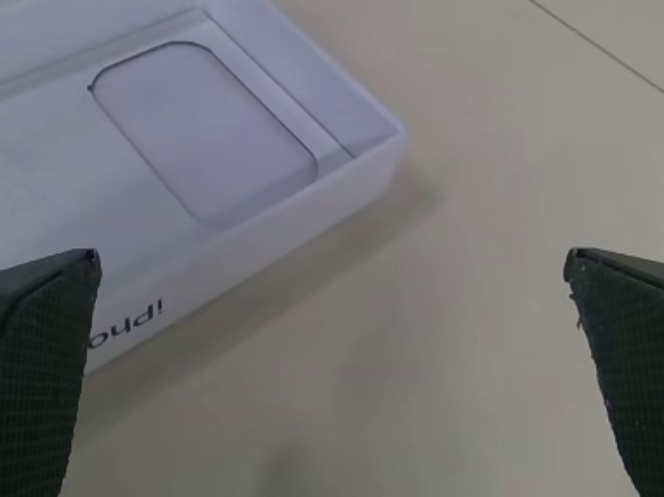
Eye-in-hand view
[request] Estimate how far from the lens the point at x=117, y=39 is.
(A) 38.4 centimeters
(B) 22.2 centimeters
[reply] B
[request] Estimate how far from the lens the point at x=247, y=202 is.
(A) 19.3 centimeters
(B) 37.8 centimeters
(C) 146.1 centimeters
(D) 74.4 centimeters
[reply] A
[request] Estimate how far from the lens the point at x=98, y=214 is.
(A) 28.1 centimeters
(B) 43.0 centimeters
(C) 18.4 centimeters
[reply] C
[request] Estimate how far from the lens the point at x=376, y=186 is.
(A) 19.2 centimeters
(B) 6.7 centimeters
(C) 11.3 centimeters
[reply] A
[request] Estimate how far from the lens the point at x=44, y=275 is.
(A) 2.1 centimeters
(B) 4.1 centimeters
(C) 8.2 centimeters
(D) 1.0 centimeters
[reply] C
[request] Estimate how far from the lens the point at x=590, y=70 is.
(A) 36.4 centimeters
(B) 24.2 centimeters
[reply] B
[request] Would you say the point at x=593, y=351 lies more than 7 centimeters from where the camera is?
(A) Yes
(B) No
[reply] A
